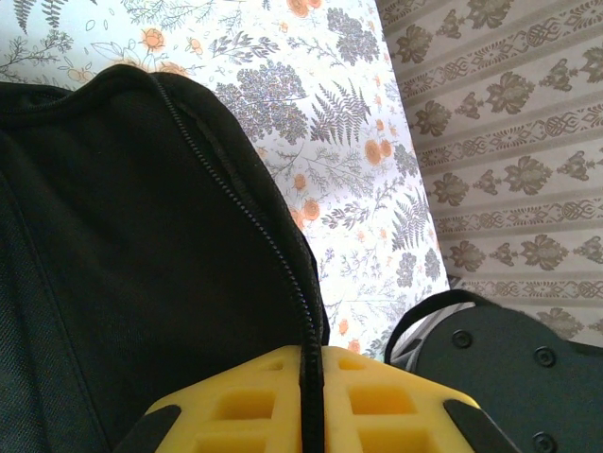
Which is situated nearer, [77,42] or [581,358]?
[581,358]

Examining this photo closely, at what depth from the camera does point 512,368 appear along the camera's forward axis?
124mm

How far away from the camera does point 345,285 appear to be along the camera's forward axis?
1.666 feet

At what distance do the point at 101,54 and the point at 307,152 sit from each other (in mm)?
251

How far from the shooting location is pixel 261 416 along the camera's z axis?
0.072 m

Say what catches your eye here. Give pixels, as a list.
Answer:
- fabric [142, 236]

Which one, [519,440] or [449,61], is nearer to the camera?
[519,440]

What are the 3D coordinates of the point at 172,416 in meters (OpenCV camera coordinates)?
(-0.022, 0.032, 0.062)

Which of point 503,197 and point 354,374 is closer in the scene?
point 354,374

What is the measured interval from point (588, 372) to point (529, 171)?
59.0cm

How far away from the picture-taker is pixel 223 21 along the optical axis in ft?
1.355

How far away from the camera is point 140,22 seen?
0.347m

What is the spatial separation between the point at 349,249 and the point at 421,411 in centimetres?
46.4

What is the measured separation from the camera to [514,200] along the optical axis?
643 millimetres

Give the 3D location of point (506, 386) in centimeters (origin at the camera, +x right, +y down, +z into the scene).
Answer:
(6.9, 5.4, 12.2)

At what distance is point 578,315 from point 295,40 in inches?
25.64

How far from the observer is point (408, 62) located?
0.695 meters

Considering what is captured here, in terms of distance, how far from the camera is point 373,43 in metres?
0.623
